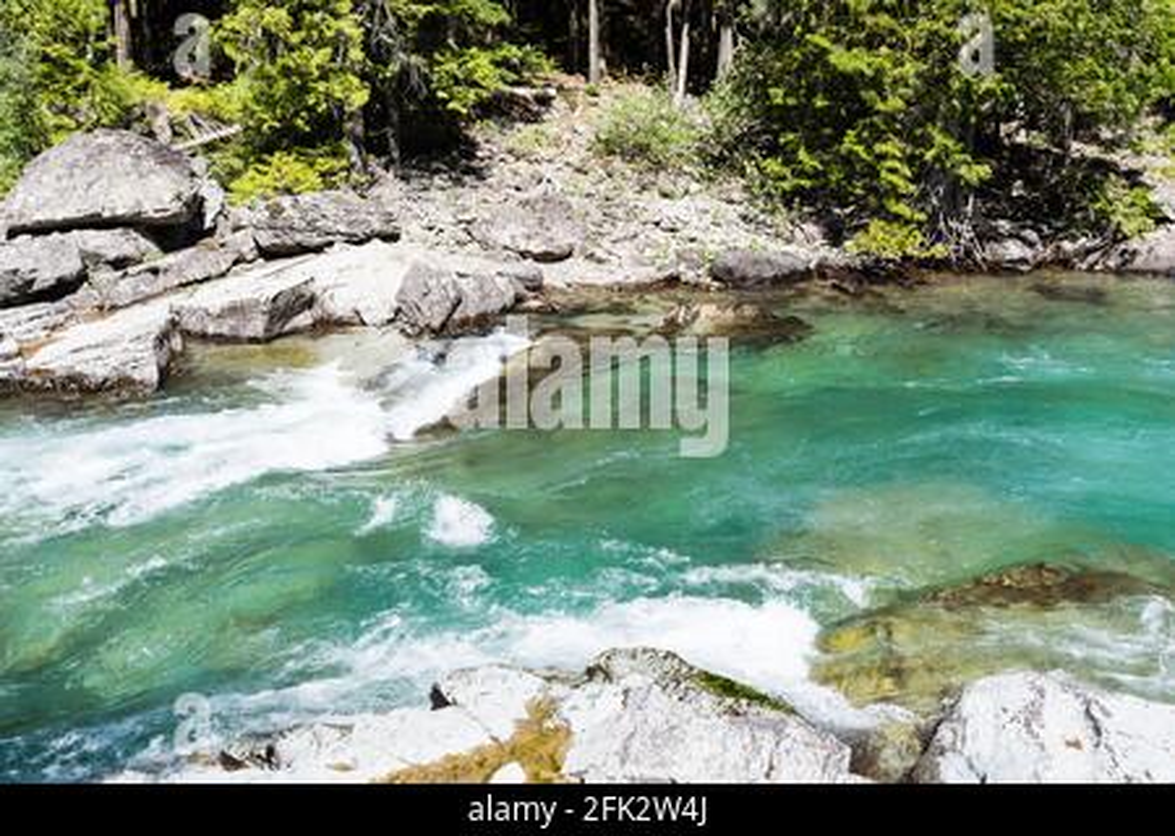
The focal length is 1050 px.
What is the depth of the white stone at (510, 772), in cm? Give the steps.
Edges: (488, 780), (528, 779)
Actual size: about 26.7 cm
Apparent size = sqrt((528 - 488)^2 + (780 - 779)^2) = 40 px
Distance from the camera = focal length * actual size / apparent size = 1050 * 26.7 / 40 = 700.9 cm
